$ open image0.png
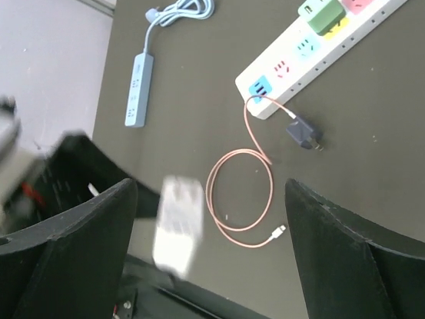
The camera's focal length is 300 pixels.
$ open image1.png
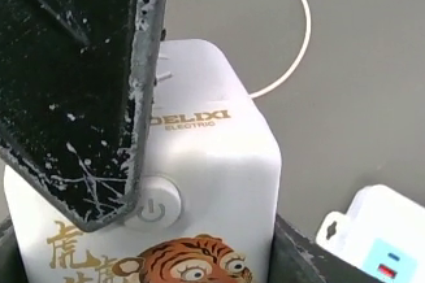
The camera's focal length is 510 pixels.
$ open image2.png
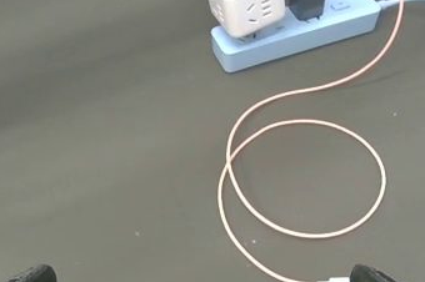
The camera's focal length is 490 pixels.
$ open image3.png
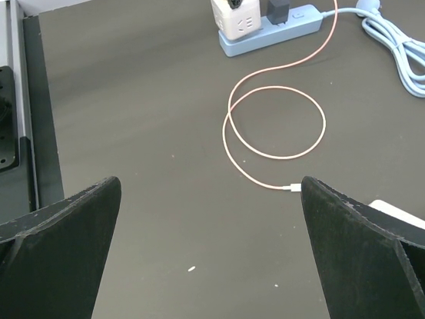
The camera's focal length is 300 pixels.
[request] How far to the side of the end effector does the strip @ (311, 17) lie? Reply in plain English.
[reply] Maybe 15.7 cm to the right.
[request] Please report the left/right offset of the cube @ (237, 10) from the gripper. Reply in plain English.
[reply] Best guess: 3.1 cm to the right.
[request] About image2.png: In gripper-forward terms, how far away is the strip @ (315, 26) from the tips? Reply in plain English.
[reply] About 36.8 cm.
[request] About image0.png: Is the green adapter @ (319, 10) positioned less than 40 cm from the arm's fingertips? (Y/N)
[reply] Y
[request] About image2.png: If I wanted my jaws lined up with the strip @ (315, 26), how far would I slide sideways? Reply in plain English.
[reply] Something like 10.4 cm to the right.
